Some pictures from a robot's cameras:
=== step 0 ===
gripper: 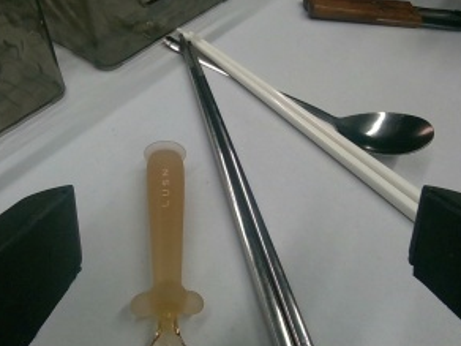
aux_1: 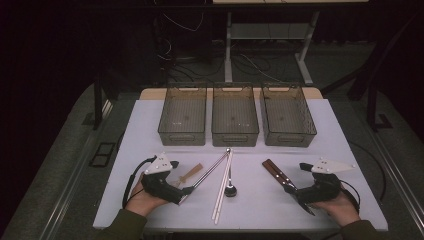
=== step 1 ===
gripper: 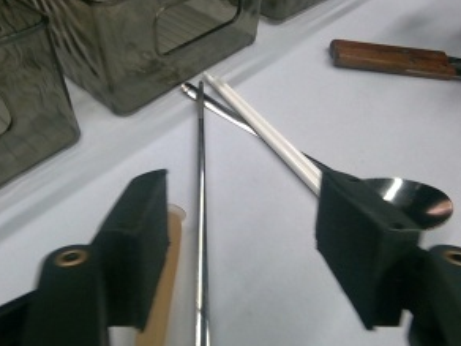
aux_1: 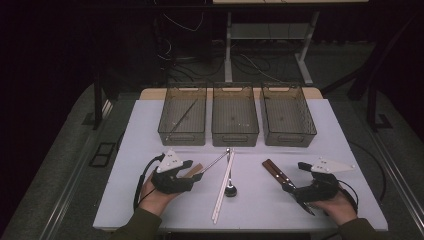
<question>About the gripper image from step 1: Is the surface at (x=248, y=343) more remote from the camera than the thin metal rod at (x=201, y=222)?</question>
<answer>Nope</answer>
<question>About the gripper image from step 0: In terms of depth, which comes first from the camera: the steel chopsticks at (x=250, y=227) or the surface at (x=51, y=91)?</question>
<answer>In the depth comparison of the steel chopsticks at (x=250, y=227) and the surface at (x=51, y=91), the closer one is the steel chopsticks at (x=250, y=227).</answer>
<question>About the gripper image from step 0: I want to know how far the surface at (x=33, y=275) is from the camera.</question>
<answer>The range from the camera to the surface at (x=33, y=275) is 6.6 cm.</answer>
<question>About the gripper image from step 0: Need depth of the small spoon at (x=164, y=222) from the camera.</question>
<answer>The small spoon at (x=164, y=222) appears at a camera distance of 14.7 cm.</answer>
